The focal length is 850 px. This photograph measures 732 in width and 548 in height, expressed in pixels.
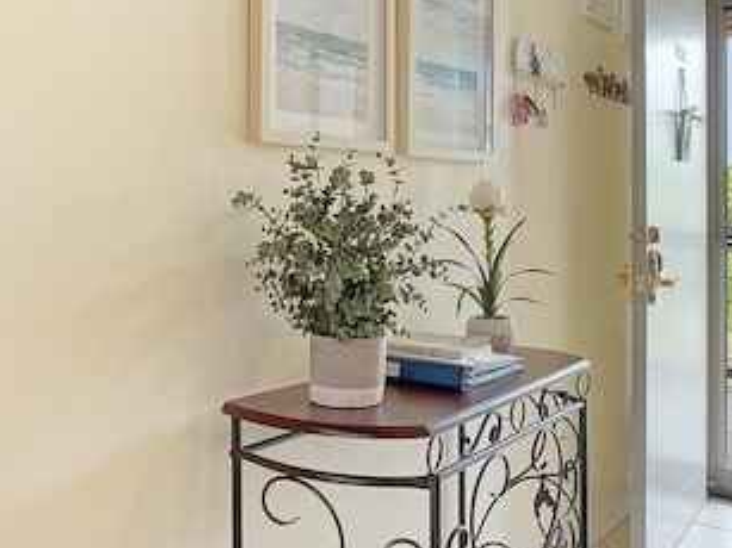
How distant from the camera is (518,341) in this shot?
251 cm

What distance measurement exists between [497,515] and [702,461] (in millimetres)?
1300

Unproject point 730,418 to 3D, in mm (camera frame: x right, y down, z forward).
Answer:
(1654, 645, 3986)

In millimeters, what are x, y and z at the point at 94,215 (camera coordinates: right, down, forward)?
(-416, -90, 1280)

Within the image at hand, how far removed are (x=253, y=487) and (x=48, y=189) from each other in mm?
697

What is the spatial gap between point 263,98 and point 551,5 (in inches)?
56.8

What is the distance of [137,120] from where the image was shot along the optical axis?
52.4 inches

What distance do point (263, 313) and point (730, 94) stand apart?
2676 millimetres

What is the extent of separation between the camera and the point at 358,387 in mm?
1438

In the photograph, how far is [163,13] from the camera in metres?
1.36

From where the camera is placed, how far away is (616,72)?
123 inches

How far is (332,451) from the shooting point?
1789mm

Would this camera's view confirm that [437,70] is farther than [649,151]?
No

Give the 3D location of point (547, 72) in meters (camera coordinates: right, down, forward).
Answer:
(0.55, -0.62, 2.56)

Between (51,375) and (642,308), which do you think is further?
(642,308)

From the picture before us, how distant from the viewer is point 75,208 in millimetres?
1253

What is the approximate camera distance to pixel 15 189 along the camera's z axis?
1171 millimetres

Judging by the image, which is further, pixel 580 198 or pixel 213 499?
pixel 580 198

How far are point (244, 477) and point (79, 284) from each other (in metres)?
0.52

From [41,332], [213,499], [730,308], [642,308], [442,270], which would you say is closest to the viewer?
[41,332]

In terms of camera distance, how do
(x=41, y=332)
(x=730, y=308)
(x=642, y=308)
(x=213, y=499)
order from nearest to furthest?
(x=41, y=332) → (x=213, y=499) → (x=642, y=308) → (x=730, y=308)

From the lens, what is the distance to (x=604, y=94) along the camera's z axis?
9.92 feet

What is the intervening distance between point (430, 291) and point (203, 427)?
0.75 metres
